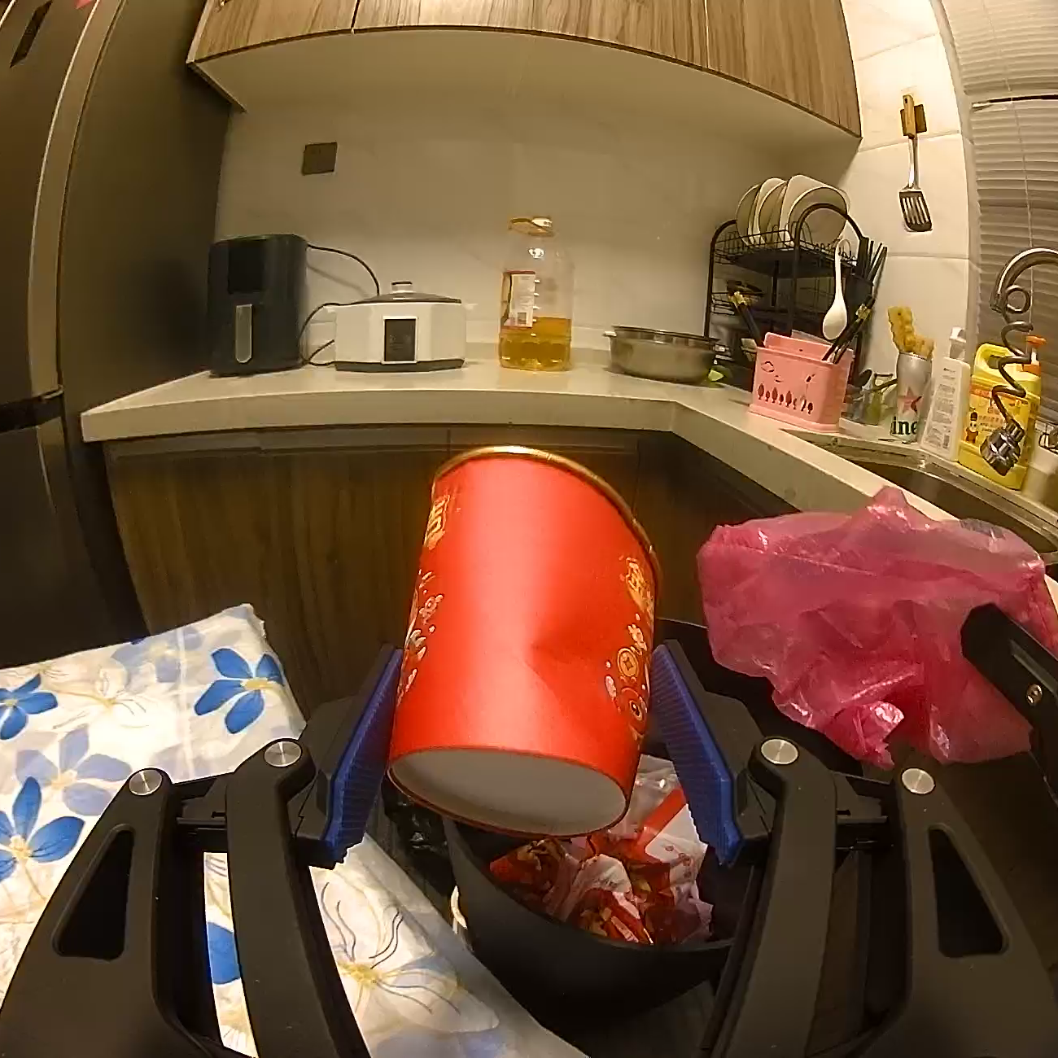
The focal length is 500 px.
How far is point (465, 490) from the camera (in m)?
0.127
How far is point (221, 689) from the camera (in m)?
0.320
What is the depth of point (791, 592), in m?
0.127
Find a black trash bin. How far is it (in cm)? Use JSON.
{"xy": [574, 953], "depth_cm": 13.6}
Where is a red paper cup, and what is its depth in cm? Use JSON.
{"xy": [524, 642], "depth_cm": 9.4}
